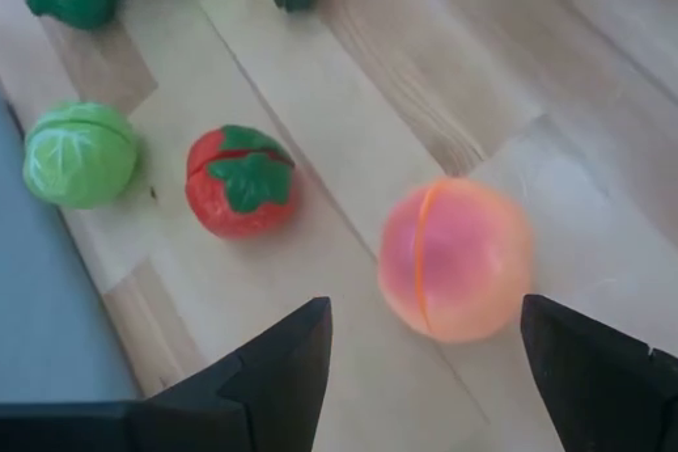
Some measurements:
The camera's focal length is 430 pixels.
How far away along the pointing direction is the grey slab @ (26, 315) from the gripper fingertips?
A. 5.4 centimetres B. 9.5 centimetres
B

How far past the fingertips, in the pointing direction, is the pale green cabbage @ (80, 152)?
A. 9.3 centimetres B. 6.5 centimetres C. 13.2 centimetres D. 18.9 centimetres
A

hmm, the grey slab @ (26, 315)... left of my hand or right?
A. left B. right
A

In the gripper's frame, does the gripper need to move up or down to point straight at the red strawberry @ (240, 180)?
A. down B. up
B

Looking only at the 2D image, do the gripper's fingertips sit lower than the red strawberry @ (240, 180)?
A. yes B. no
A

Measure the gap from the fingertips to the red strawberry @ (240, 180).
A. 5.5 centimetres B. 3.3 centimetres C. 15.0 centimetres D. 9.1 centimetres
D

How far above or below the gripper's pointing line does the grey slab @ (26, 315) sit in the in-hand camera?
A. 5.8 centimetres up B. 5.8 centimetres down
B

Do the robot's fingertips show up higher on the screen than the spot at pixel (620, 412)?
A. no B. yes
B

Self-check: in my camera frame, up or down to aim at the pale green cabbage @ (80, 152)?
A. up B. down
A

